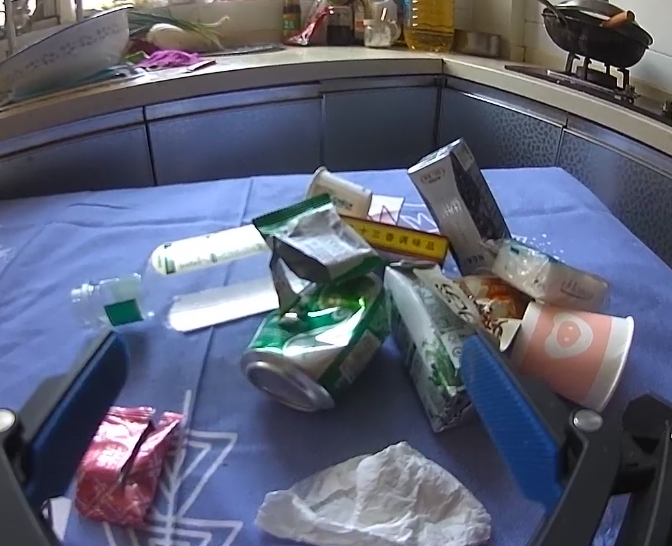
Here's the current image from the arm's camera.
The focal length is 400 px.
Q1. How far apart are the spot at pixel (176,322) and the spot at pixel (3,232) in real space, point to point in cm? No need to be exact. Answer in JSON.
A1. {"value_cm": 35}

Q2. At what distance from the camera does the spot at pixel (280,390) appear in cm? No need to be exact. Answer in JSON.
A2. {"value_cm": 24}

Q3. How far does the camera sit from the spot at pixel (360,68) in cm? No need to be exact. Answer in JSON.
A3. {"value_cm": 82}

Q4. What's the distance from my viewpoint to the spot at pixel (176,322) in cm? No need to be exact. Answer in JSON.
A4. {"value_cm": 31}

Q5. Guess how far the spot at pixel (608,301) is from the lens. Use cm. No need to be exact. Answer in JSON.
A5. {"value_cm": 33}

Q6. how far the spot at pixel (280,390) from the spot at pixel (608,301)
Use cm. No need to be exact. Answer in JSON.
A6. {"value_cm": 31}

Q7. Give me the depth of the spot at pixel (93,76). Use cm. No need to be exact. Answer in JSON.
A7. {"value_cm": 62}

